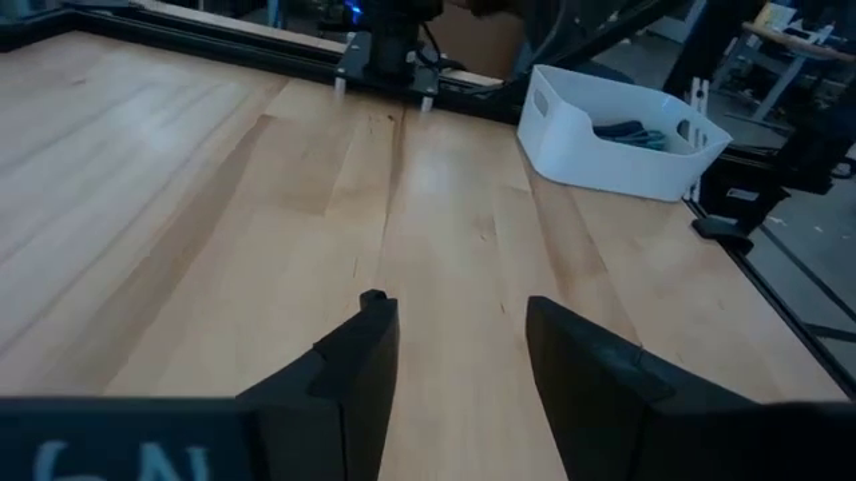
Prompt: Fingertips to the tray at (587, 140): how far (centimetres)?
Response: 36.9 centimeters

